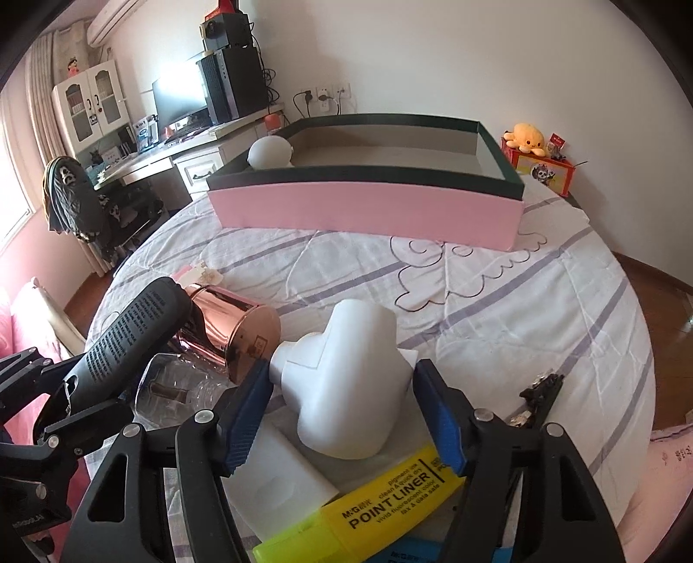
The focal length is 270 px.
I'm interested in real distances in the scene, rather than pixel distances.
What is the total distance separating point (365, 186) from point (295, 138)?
251 mm

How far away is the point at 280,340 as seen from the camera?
0.506ft

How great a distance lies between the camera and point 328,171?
18.6 centimetres

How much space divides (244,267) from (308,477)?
0.165 metres

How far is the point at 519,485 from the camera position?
0.067 m

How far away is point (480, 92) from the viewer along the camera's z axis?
0.809 metres

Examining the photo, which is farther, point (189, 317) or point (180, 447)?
point (189, 317)

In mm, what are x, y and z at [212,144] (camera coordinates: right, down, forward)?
(-509, -600, 842)

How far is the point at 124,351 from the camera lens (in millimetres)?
96

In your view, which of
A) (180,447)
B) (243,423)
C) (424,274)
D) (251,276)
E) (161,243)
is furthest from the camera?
(161,243)

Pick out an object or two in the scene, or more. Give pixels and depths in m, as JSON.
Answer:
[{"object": "rose-gold cylinder", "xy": [230, 334], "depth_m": 0.113}, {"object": "yellow highlighter", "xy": [390, 498], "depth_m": 0.073}, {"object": "remote", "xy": [130, 329], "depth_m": 0.103}, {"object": "white charger plug", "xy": [277, 481], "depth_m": 0.084}, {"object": "white egg-shaped ball", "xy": [270, 153], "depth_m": 0.241}]

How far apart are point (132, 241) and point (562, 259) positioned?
2.117m

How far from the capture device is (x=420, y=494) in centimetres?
7.4

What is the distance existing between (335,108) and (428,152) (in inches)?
41.35

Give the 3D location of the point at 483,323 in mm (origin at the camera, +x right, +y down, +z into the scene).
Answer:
(83, 16, 141)

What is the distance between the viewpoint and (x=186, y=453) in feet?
0.177

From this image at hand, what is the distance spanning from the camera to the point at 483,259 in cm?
17.8

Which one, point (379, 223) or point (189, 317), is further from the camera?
point (379, 223)
